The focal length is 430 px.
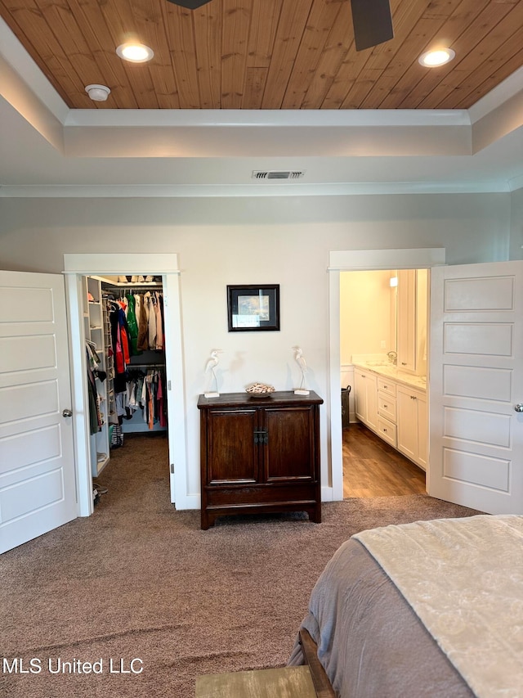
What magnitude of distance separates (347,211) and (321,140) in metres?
0.84

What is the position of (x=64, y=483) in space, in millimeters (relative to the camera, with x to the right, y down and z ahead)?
(-1541, 1051, 3350)

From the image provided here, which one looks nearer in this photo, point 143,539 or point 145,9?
point 145,9

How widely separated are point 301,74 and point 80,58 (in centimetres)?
110

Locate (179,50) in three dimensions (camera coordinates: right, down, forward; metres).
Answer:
(-0.39, -1.41, 2.03)

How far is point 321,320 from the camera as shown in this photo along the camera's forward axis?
358 cm

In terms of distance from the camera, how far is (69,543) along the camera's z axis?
10.0 feet

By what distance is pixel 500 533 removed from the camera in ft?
5.10

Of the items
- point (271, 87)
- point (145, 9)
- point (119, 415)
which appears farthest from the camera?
point (119, 415)

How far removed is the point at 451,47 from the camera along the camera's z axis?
6.75 feet

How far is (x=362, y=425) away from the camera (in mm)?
6148

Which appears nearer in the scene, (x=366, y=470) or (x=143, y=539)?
(x=143, y=539)

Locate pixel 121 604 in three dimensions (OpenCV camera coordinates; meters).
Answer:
(-0.78, 1.42, 2.38)

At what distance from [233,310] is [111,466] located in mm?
2460

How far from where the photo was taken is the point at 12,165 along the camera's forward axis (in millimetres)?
2830

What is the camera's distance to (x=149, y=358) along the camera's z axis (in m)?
5.92

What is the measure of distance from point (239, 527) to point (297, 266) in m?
2.11

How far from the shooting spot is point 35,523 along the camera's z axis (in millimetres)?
3158

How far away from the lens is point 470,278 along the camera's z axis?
3.31 metres

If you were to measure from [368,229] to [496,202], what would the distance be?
3.65 ft

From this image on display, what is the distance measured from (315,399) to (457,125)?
2.09 m

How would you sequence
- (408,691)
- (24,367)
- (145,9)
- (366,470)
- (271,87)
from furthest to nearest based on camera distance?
(366,470)
(24,367)
(271,87)
(145,9)
(408,691)

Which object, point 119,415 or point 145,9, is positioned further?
point 119,415
